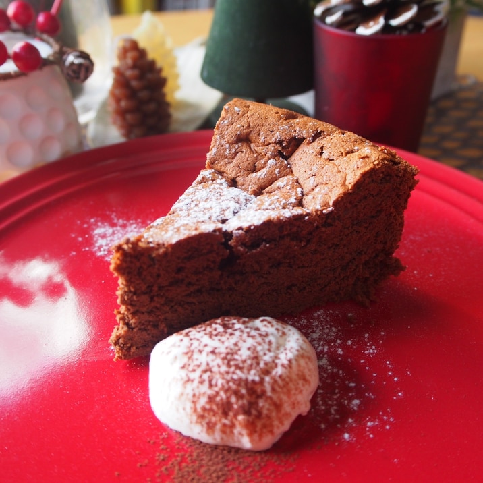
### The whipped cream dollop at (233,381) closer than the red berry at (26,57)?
Yes.

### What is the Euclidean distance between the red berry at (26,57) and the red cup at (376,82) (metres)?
Roughly 0.132 m.

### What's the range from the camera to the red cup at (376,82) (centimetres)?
Roughly 31.5 cm.

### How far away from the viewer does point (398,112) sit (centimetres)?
Roughly 32.2 cm.

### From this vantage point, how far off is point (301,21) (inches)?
Roughly 13.0 in.

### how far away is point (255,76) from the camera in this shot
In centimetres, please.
Roughly 33.3 cm.

